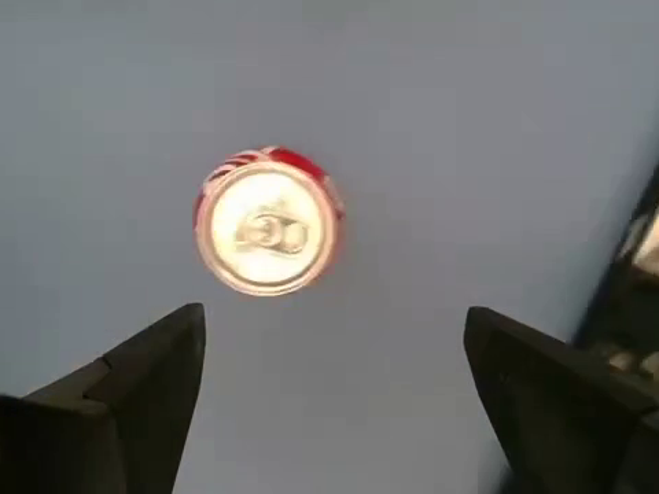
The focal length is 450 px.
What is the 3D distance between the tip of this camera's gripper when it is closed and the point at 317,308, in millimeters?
196

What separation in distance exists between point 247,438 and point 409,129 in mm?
242

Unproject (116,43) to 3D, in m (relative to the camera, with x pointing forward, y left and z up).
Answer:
(0.264, 0.130, 0.124)

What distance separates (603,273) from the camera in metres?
0.307

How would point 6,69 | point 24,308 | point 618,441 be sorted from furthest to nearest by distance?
point 24,308 > point 6,69 > point 618,441

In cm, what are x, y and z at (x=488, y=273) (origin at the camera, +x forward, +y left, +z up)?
(30.4, -10.6, -1.8)

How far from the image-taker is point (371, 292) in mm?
303

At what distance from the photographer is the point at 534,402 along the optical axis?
0.087m

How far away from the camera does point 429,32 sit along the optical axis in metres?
0.272

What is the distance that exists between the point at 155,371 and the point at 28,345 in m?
0.292

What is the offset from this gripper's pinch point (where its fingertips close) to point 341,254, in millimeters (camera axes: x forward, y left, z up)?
(187, -3, 14)

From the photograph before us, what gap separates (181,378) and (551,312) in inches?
11.39

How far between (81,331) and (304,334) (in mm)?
153

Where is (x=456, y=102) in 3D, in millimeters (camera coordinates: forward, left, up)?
(281, -78, 90)

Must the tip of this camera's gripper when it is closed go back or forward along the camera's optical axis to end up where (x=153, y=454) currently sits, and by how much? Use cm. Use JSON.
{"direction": "back", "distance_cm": 3.6}

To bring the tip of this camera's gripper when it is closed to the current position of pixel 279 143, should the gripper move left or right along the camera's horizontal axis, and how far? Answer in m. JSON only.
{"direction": "left", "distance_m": 0.036}

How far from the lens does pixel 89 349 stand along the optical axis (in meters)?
0.301

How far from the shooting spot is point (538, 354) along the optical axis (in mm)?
85

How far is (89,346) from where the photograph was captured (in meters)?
0.300

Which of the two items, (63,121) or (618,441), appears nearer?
(618,441)

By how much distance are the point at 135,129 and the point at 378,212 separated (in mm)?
163

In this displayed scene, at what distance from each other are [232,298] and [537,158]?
21.7cm

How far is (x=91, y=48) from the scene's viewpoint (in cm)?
26.4

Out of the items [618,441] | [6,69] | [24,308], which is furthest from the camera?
[24,308]

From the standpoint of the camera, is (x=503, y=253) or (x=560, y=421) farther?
(x=503, y=253)

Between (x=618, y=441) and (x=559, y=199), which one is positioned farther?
(x=559, y=199)

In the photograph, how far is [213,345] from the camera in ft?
1.000
